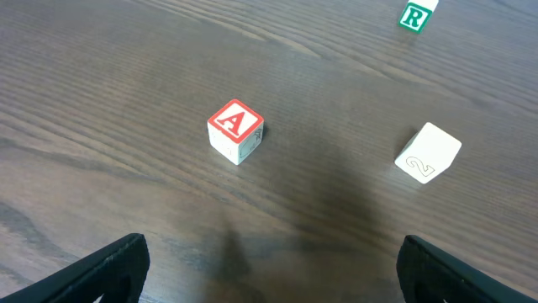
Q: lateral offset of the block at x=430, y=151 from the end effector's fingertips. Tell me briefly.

Around 4.7 inches right.

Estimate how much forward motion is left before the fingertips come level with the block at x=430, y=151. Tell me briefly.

Still 4.4 inches.

